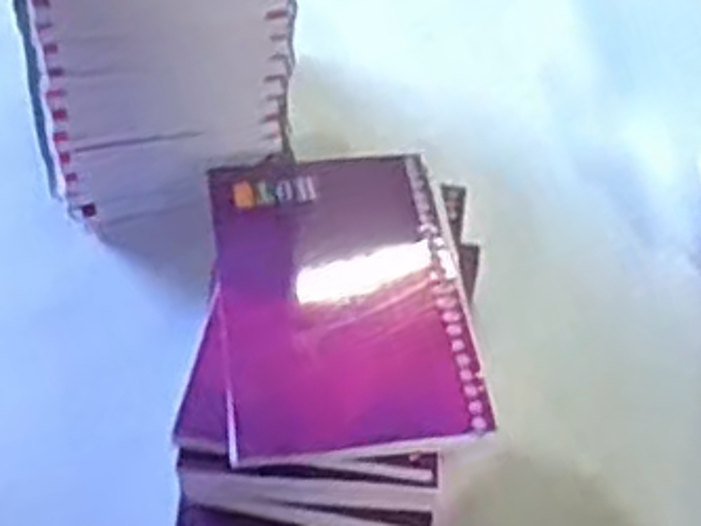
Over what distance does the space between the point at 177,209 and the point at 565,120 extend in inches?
7.48

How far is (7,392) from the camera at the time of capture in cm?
45.7

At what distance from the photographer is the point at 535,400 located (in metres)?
0.45

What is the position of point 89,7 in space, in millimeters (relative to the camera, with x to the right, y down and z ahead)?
(-87, -87, 419)

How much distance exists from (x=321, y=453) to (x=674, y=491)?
139 millimetres

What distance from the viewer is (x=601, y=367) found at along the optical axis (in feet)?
1.52

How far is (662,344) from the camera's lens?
1.549ft

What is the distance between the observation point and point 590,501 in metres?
0.42

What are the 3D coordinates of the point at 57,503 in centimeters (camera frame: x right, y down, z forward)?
(-9.8, 8.2, 42.7)

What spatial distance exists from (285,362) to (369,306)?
0.04m

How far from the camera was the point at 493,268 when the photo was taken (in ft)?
1.60

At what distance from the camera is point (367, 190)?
1.444 ft

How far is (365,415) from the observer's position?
37.6 centimetres

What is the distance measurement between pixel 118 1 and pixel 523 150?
0.21 meters

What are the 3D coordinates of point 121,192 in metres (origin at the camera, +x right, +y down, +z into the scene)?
(-0.090, -0.028, 0.495)

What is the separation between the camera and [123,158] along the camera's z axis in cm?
48.2
